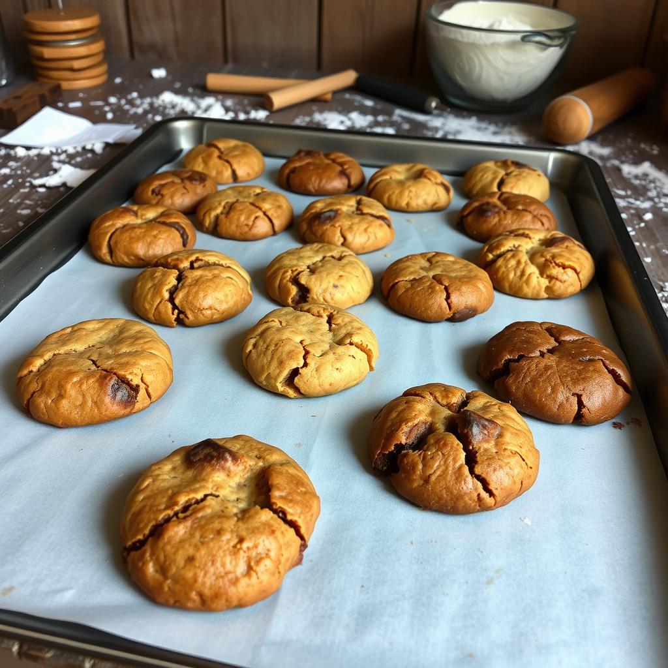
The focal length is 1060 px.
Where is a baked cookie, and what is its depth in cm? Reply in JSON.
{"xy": [217, 524], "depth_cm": 40.9}
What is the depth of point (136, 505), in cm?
41.8
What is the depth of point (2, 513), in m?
0.423
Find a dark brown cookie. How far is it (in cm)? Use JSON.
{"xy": [453, 449], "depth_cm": 43.4}
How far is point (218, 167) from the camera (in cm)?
59.0
